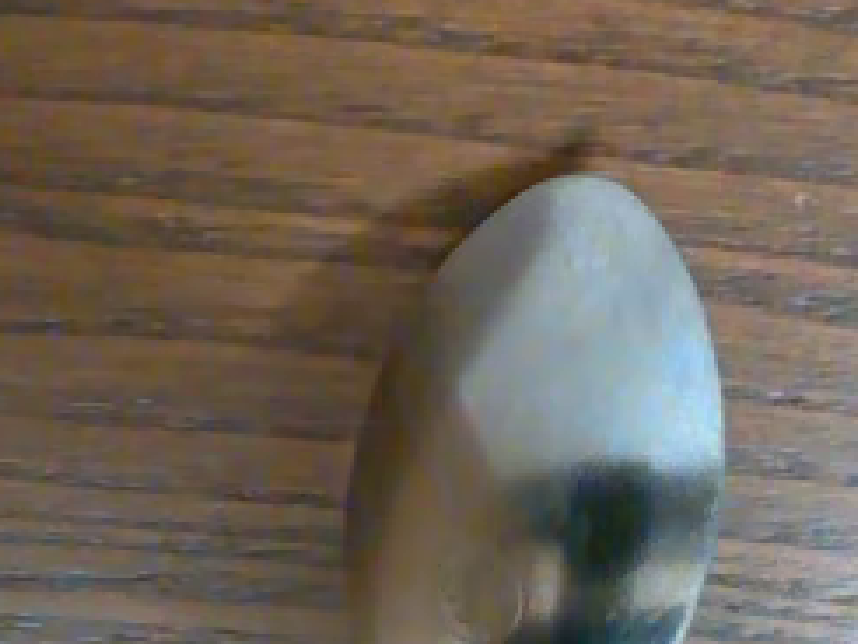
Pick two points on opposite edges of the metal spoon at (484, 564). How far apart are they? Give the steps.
True span ≈ 2.8 cm
Edges: (348, 519), (683, 630)
Apparent span = √((683 − 348)² + (630 − 519)²) = 353 px
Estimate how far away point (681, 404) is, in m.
0.08
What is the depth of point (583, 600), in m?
0.08
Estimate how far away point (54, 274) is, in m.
0.09
